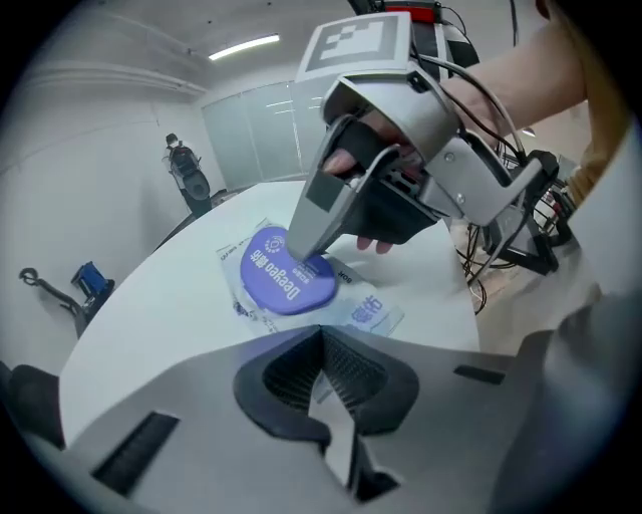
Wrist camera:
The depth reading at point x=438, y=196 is 7.5 cm.
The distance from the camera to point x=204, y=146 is 282.3 cm.
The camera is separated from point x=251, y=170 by 360.1 cm.
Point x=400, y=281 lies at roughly 15.2 cm from the camera.
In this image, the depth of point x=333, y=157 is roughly 8.1 cm.
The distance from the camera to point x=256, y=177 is 373.6 cm.
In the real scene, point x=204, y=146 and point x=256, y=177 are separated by 167.3 cm, point to point.
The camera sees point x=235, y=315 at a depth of 14.7 cm.
